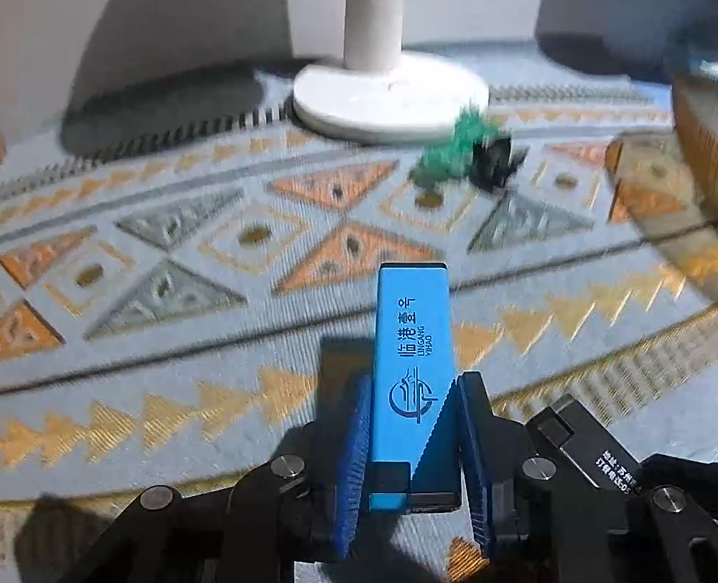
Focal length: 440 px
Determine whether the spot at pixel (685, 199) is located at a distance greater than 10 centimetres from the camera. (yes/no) yes
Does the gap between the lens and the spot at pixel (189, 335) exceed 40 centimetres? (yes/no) no
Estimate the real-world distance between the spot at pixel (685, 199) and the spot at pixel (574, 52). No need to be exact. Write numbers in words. twenty-seven centimetres
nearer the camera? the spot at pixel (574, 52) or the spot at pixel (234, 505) the spot at pixel (234, 505)
